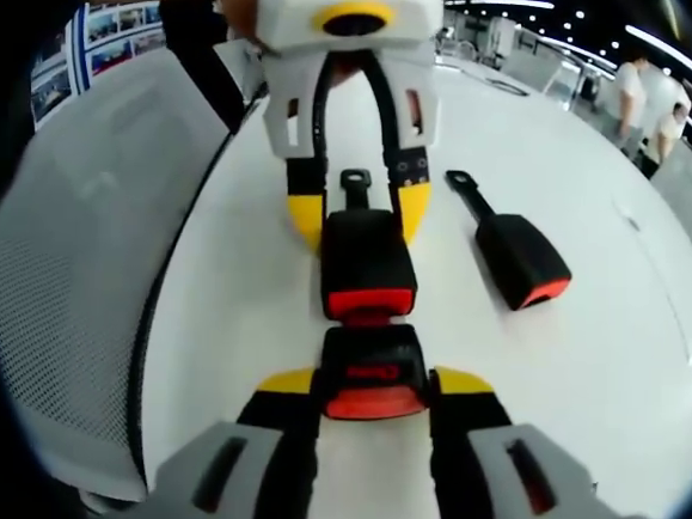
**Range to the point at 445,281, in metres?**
0.162

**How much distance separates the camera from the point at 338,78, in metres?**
0.138

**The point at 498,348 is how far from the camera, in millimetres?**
131

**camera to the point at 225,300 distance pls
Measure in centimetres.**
15.9

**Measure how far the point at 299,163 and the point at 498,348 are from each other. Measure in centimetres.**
16.4

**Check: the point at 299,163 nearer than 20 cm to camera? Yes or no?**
yes

